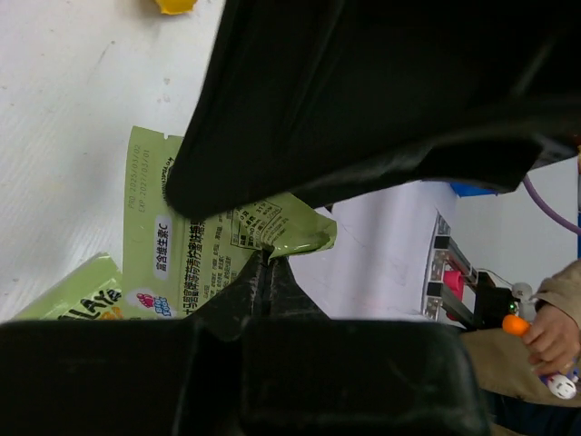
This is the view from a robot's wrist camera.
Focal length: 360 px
Please estimate how far the spot at pixel [228, 38] lies from the spot at pixel [374, 180].
1. 5cm
2. 11cm
3. 21cm
-> 2
I want to know how far the spot at pixel [204, 49] is from the camera.
1. 17cm
2. 68cm
3. 34cm
-> 3
How far would I have to move to get from the spot at pixel [204, 49] to the spot at pixel [226, 210] in a straight line?
1. 29cm
2. 6cm
3. 11cm
4. 18cm
-> 1
Do you think the spot at pixel [253, 154] or the spot at pixel [374, 180] is closer to the camera?
1. the spot at pixel [374, 180]
2. the spot at pixel [253, 154]
-> 2
Answer this for the image: the spot at pixel [490, 206] closer to the camera than the spot at pixel [226, 210]?
1. Yes
2. No
-> 2
please estimate depth for the spot at pixel [228, 38]
1. 16cm
2. 8cm
-> 2
